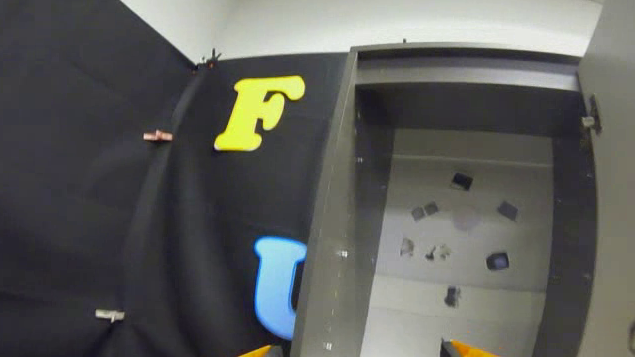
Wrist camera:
For this image, is the camera closer to the tall grey cabinet at (330,257) or not, when compared with the surface at (473,130)? True or false? -> true
Which one is farther, camera-wise: the surface at (207,351) or the surface at (440,7)? -> the surface at (440,7)
Estimate the distance that separates the tall grey cabinet at (330,257) and the surface at (474,109). Roughly is fine. -> 37 cm
Estimate the depth separation of the surface at (203,90) relative to the surface at (104,172). Roughly is fine. -> 29 cm
the depth at the surface at (474,109)? Roughly is fine. -> 51 cm
I want to know how far the surface at (199,256) is from the camera. Roughly is fine. -> 87 cm
Compute the norm of the vector from the surface at (473,130) to the surface at (104,172). Roughly is fine. -> 102 cm
I want to know how far the surface at (440,7) is from the surface at (207,351). Roughly is fine. -> 164 cm
